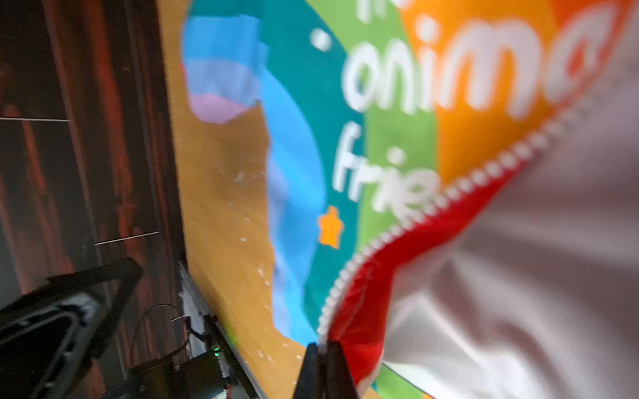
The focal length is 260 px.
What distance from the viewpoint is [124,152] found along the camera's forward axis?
544 millimetres

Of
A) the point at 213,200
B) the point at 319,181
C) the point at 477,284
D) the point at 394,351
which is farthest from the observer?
the point at 213,200

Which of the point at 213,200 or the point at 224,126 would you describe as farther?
the point at 213,200

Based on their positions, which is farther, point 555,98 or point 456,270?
point 456,270

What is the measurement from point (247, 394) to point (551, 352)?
0.372 meters

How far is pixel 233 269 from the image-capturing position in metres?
0.356

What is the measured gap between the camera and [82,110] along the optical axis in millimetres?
493

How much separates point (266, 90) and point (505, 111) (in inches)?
5.01

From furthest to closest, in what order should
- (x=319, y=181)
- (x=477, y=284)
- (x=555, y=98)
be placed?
(x=319, y=181)
(x=477, y=284)
(x=555, y=98)

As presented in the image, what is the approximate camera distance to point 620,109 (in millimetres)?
65

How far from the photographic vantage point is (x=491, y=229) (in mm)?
93

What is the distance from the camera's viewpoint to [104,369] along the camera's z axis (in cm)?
59.3

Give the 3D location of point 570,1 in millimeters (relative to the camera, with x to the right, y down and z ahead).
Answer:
(67, -50, 70)

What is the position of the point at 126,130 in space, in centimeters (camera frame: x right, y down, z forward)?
(-39.2, -13.0, 54.1)

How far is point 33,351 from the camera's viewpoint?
144 millimetres

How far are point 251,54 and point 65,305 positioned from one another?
0.205m

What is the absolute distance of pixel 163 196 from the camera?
1.983ft

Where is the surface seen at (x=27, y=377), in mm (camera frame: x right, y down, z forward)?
(-158, 90, 141)

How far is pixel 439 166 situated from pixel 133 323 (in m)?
0.760

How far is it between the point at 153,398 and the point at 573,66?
0.482 meters

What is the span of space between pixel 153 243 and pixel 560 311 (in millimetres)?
702

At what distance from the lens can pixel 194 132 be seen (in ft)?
1.338
